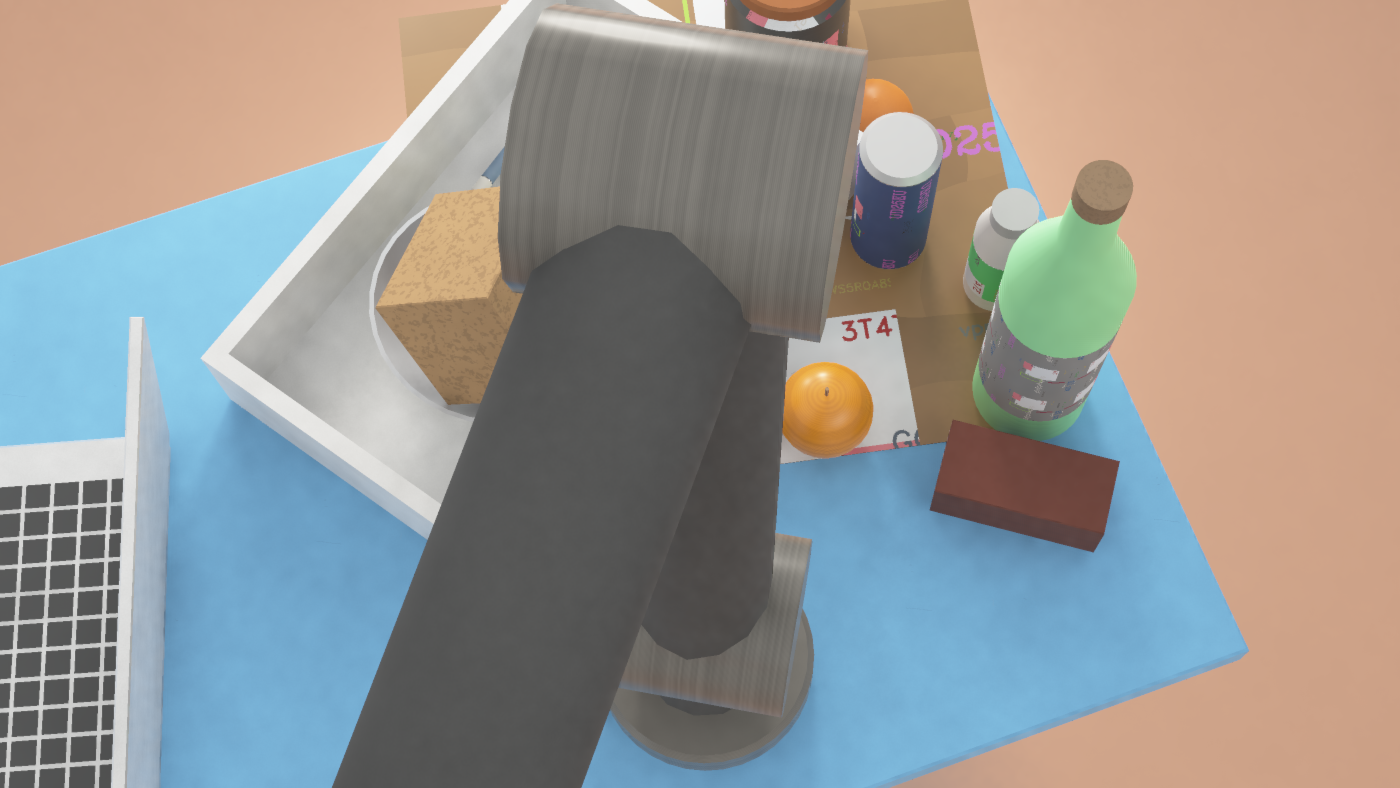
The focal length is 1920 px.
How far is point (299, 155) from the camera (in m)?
2.314
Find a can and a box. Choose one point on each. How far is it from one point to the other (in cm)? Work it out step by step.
Can: pixel (895, 189), depth: about 121.0 cm
Box: pixel (1025, 486), depth: about 122.5 cm
Offset in the image plane: about 20.6 cm
Depth offset = 122.5 - 121.0 = 1.5 cm
Total distance = sqrt(offset in the image plane^2 + depth offset^2) = sqrt(20.6^2 + 1.5^2) = 20.7 cm
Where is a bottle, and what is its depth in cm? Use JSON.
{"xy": [997, 243], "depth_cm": 123.2}
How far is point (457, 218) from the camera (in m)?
1.192
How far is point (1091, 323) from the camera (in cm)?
110.1
